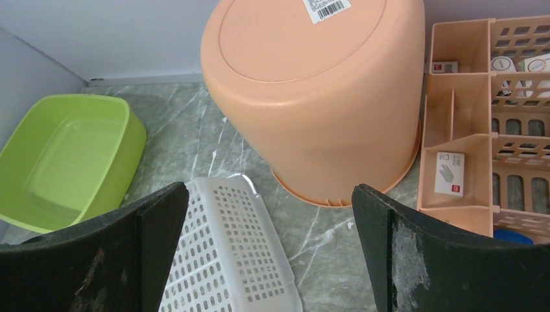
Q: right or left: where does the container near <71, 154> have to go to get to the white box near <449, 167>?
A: Right.
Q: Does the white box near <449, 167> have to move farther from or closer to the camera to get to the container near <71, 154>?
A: Farther.
